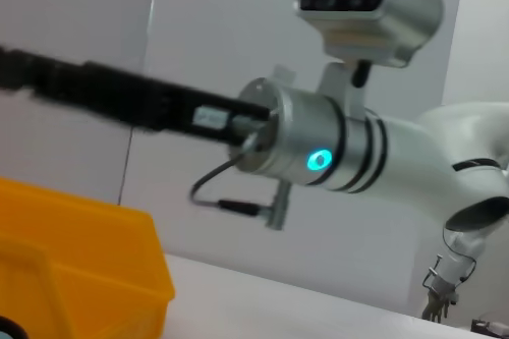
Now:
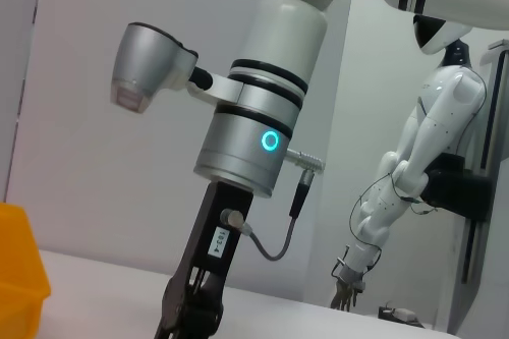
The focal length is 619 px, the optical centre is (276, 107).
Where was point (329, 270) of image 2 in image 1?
[421, 280]
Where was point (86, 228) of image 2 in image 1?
[194, 232]
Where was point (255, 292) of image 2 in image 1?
[357, 302]
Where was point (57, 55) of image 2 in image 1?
[169, 67]
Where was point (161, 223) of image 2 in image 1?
[264, 230]
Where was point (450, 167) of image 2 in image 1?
out of view
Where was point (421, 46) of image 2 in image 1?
out of view
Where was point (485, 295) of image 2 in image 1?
out of view
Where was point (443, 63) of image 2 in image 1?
out of view
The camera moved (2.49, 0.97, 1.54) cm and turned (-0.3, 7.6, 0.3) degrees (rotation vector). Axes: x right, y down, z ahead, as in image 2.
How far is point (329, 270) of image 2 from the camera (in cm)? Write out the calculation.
Match in image 1: (421, 280)
Lens distortion: small
Without the rotation = (421, 280) rotated by (0.3, -7.6, -0.3) degrees = (337, 272)
Parallax in x = 337 - 329 = 8 px, too small to triangulate
Estimated depth ≈ 244.7 cm
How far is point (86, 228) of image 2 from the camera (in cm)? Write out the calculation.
Match in image 1: (194, 232)
Lens distortion: small
Without the rotation = (194, 232) rotated by (0.3, -7.6, -0.3) degrees = (109, 233)
Parallax in x = 109 - 86 = 23 px
Pixels from centre = 109 - 276 = -167 px
Depth = (focal length × move right - pixels from centre × move ahead) / parallax = (619 × 2.49 - (-167) × 1.54) / 23 = (1541.31 - (-257.18)) / 23 = 1798.49 / 23 = 78.2 cm
